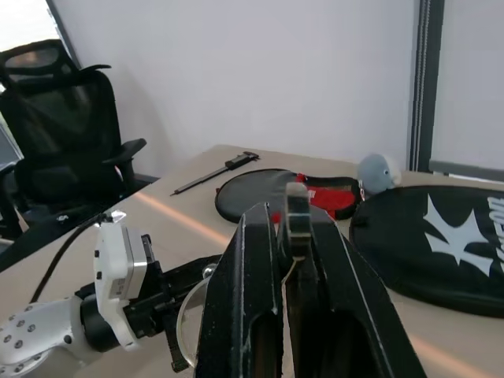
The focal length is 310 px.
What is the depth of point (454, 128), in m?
0.671
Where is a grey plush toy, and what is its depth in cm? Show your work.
Pixel: (379, 173)
Opposite edges: (369, 155), (386, 189)
Apparent size = √((386 - 369)² + (189 - 155)²) = 38 px
True size ≈ 6.6 cm
Depth = focal length · true size / apparent size = 310 · 6.6 / 38 = 53.8 cm
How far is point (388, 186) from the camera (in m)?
0.501
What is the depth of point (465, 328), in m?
0.314
